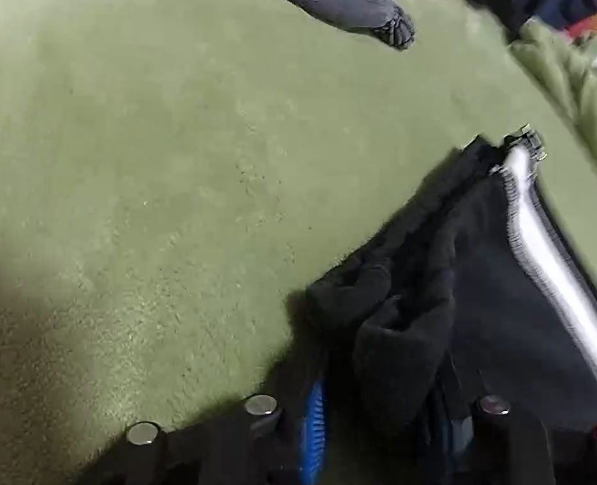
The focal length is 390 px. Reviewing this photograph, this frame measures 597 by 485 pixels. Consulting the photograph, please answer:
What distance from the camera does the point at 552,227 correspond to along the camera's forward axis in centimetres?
21.8

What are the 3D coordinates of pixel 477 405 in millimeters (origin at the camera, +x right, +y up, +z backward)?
(39, -37, -76)

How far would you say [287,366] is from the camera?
3.69 inches

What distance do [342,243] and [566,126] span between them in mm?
706

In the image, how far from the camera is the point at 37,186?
76 millimetres

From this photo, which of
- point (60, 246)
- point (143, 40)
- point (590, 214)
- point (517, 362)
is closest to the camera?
point (60, 246)

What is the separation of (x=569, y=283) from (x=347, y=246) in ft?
0.581

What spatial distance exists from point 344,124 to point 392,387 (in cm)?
11.3

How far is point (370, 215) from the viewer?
14.5cm

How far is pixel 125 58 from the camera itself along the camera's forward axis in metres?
0.104

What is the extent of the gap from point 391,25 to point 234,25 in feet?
0.452

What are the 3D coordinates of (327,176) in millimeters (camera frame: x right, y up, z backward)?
(10, 24, -140)

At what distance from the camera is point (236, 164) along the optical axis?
0.117m

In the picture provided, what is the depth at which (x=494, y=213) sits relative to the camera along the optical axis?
178mm

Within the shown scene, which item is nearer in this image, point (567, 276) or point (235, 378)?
point (235, 378)

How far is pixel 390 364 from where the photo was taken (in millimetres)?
92

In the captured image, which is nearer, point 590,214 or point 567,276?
point 567,276

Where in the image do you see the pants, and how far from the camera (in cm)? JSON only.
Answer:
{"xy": [506, 298], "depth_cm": 16.8}
